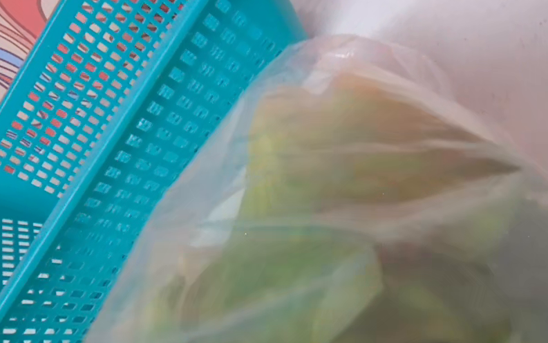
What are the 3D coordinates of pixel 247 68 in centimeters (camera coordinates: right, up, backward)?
(-1.6, 5.7, -28.4)

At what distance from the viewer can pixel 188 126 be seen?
0.928 ft

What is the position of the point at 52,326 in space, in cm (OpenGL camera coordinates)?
(-14.5, -9.5, -30.6)

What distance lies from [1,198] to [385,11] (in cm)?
40.4

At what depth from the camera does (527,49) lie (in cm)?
21.8

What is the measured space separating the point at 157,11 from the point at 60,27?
0.089 m

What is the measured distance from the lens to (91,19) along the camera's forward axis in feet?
1.457

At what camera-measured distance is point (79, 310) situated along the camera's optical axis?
0.313 metres

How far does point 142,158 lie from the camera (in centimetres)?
27.3

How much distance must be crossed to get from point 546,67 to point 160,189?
0.220 meters

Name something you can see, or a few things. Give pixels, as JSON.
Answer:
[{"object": "chinese cabbages", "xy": [329, 179]}]

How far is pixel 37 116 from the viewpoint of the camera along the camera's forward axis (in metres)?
0.463

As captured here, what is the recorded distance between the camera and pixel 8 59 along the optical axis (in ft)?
1.996

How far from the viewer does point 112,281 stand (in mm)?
317
